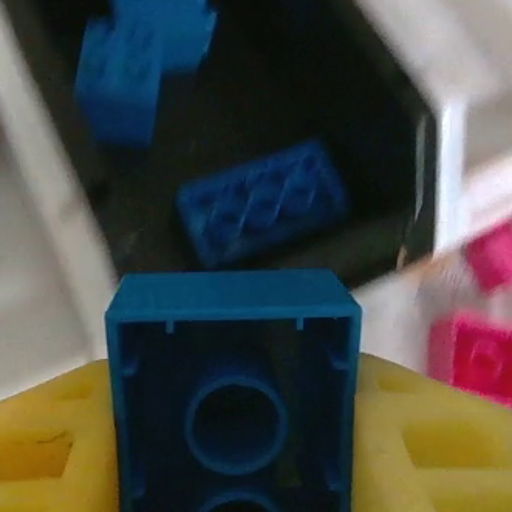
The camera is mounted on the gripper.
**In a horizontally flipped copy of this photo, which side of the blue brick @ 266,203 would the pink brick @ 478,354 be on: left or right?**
Left.

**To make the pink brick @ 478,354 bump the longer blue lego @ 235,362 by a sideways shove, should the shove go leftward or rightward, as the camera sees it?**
Leftward.

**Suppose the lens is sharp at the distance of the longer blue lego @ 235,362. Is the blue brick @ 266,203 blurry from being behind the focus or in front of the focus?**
Behind the focus.

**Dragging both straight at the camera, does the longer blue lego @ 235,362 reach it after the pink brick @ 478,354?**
No.

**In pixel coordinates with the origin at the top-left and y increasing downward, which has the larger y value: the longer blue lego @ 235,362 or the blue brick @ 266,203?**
The longer blue lego.

